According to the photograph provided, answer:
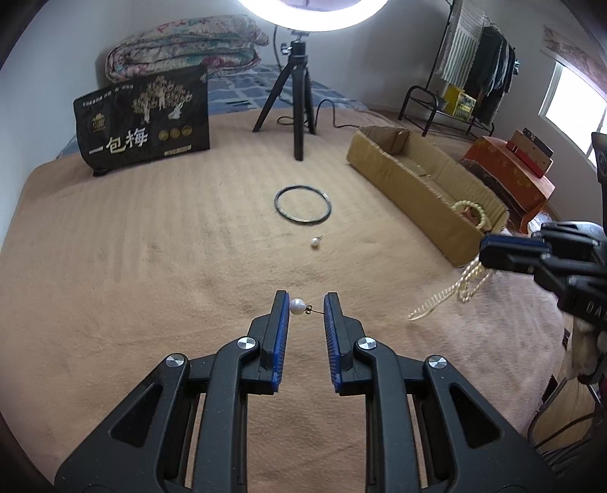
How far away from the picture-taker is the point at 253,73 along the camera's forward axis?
3.040 feet

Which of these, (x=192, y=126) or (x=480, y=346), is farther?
(x=192, y=126)

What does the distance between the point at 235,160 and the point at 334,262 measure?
8.81 inches

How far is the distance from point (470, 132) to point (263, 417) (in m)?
3.575

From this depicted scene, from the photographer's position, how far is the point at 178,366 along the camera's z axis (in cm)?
6.2

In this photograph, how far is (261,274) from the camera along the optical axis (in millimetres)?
216

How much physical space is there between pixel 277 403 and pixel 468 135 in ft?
10.767

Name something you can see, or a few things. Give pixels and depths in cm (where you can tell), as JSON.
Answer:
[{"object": "black bag", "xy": [144, 121], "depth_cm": 26.6}, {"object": "strand", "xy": [455, 288]}, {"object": "tan blanket", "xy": [152, 266], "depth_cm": 19.8}, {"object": "thin dark hoop", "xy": [302, 205]}, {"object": "folded floral quilt", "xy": [186, 46]}, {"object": "black tripod", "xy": [298, 102], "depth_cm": 33.1}]

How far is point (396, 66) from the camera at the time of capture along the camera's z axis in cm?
154.3

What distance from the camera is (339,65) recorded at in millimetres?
1426

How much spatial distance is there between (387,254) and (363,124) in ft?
1.350

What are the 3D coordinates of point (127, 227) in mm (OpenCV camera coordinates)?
(-212, -14, 221)

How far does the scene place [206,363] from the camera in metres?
0.071

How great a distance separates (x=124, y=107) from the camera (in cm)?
23.2

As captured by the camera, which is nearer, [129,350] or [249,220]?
[129,350]

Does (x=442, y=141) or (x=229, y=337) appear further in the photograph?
(x=442, y=141)

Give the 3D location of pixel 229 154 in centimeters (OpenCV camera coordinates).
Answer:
(-12.1, -13.9, 35.0)

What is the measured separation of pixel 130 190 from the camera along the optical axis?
0.856 feet
